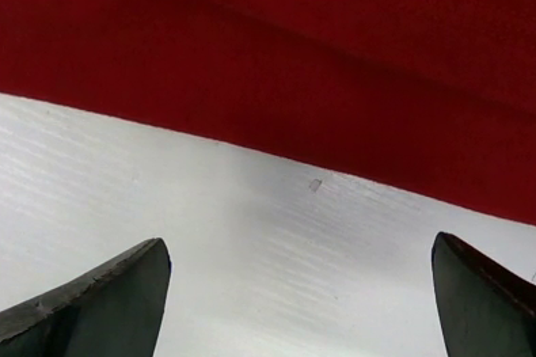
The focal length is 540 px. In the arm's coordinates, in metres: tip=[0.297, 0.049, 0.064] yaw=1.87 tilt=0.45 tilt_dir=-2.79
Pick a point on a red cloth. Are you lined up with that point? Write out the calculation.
Red cloth: pixel (495, 31)
Where the gripper would land: (306, 186)
Error right in the picture ~ 0.054 m
Error up in the picture ~ 0.054 m
Picture right, in the arm's axes = (cos(yaw), sin(yaw)) = (cos(1.87), sin(1.87)) = (-0.295, 0.956)
Picture up, in the arm's axes = (-sin(yaw), cos(yaw)) = (-0.956, -0.295)
Move = error right * picture right + error up * picture up = 0.054 * (-0.295, 0.956) + 0.054 * (-0.956, -0.295) = (-0.068, 0.036) m
New position = tip + move = (0.297, 0.049) + (-0.068, 0.036) = (0.229, 0.085) m
Distance to move = sqrt((-0.068)**2 + 0.036**2) = 0.077 m
Lined up (within 0.02 m)? 0.077 >= 0.02, so no
